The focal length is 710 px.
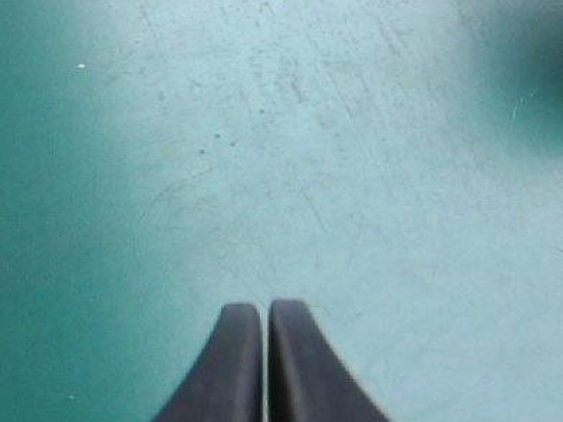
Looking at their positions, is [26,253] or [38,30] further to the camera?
[38,30]

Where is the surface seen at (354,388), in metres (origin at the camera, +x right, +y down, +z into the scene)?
(0.009, 0.022, 0.090)

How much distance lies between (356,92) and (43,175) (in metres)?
0.178

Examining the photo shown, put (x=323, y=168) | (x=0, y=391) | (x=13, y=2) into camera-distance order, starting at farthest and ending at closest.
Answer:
(x=13, y=2)
(x=323, y=168)
(x=0, y=391)

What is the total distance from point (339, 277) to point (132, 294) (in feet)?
0.314

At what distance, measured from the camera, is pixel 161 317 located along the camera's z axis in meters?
0.321

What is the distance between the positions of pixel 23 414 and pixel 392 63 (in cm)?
27.0

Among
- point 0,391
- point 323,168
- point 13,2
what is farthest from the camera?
point 13,2

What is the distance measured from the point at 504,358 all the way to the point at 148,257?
0.543 feet

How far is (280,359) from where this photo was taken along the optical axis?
0.319 feet

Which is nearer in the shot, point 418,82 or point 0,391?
point 0,391

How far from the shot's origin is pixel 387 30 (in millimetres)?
435

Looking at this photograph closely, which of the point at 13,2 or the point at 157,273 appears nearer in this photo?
the point at 157,273

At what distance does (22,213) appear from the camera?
355 millimetres

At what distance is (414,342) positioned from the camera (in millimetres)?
314

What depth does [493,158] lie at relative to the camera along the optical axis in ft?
1.228

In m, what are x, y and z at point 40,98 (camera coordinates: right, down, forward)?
(-0.139, -0.065, 0.403)

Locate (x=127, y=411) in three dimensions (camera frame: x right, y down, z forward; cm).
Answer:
(-6.4, 8.2, 29.7)

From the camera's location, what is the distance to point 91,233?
348 millimetres

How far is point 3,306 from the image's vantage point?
32.6 cm

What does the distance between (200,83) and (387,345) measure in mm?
187

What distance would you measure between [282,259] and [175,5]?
0.671 ft

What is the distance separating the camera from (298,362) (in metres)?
0.095
